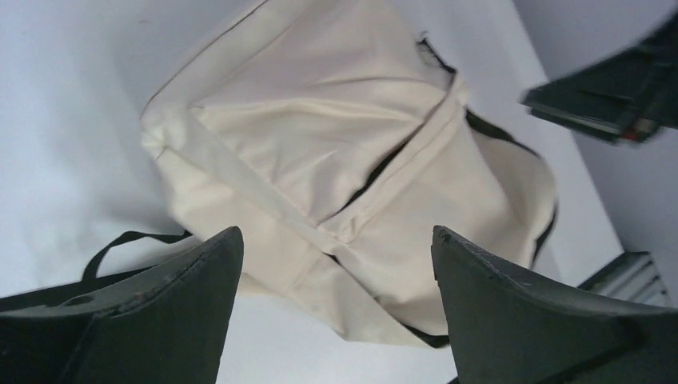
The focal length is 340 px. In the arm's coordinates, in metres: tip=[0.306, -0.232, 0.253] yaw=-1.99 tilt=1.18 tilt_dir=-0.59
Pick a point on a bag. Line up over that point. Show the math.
Bag: at (314, 146)
Where the gripper would land: (263, 262)
Gap right in the image: about 0.019 m
Gap up in the image: about 0.080 m
Image right, in the arm's axes = (cos(yaw), sin(yaw)) = (cos(-1.99), sin(-1.99)) = (-0.407, -0.913)
Image up, in the arm's axes = (-sin(yaw), cos(yaw)) = (0.913, -0.407)
Move = gap right * image right + gap up * image up = 0.019 * (-0.407, -0.913) + 0.080 * (0.913, -0.407) = (0.065, -0.050) m
Goal = tip + move = (0.306, -0.232) + (0.065, -0.050) = (0.371, -0.282) m
Distance to move = sqrt(0.065^2 + (-0.050)^2) = 0.082 m
Lined up to begin with (within 0.02 m)? 0.082 >= 0.02, so no
